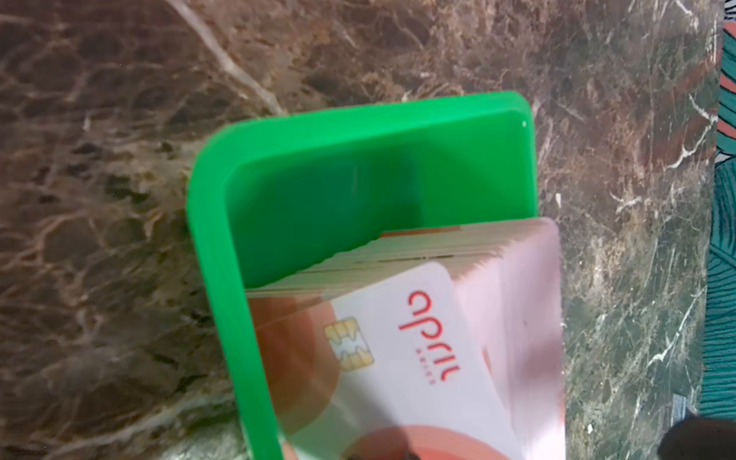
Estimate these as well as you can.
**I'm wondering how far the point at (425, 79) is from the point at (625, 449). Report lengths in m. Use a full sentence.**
The real-world distance between the point at (625, 449) and the point at (425, 79) is approximately 0.329 m.

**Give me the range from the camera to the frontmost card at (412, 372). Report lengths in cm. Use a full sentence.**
Looking through the camera, the frontmost card at (412, 372) is about 8.3 cm away.

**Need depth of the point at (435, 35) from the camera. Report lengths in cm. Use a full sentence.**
The distance from the camera to the point at (435, 35) is 14.6 cm.

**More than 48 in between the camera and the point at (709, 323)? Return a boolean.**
False

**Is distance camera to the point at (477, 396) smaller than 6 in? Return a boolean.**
True

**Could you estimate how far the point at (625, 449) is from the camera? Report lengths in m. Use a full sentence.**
The point at (625, 449) appears at a camera distance of 0.312 m.

